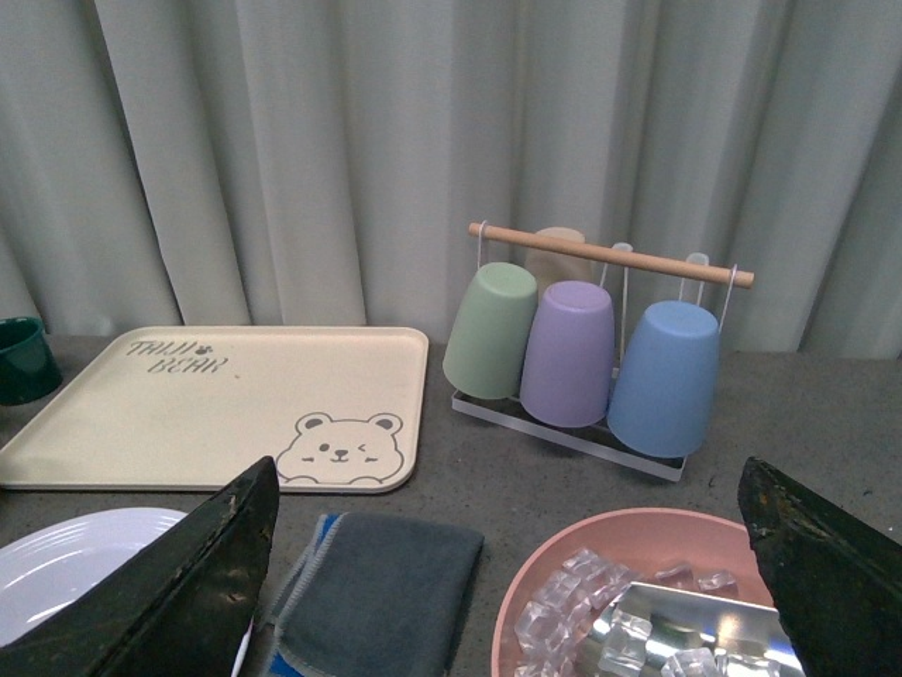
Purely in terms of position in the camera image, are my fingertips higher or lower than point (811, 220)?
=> In the camera image, the fingertips appear lower than point (811, 220).
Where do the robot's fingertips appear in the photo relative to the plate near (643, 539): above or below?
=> The robot's fingertips appear above the plate near (643, 539) in the photo.
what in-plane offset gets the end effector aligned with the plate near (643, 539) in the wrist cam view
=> Move 105 mm right and 195 mm down to align with the plate near (643, 539).
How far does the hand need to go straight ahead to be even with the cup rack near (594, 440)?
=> The cup rack near (594, 440): 319 mm.
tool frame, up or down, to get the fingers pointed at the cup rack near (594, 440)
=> In the gripper's frame, pointing straight at the cup rack near (594, 440) requires the gripper to move down.
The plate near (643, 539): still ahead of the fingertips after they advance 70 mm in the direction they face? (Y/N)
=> Y.
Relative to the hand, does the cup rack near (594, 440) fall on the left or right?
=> Looks like right.
